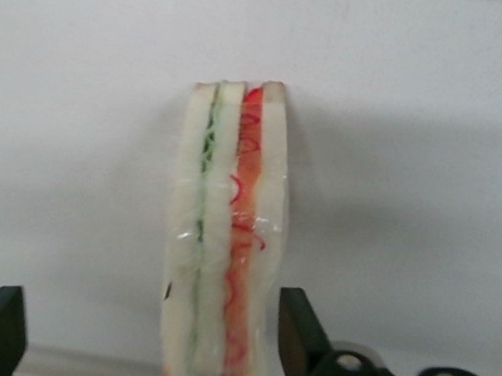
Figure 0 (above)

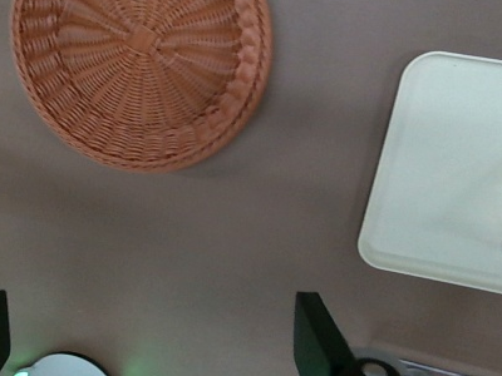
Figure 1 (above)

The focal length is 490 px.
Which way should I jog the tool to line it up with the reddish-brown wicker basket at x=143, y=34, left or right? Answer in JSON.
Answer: {"answer": "left"}
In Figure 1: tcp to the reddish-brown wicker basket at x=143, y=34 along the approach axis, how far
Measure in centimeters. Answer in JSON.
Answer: {"answer_cm": 41.8}
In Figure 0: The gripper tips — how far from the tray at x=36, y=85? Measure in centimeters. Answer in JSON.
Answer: {"answer_cm": 15.6}
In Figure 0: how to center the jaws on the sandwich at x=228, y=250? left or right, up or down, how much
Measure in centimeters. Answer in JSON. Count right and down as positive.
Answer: {"right_cm": 2.7, "down_cm": -0.2}
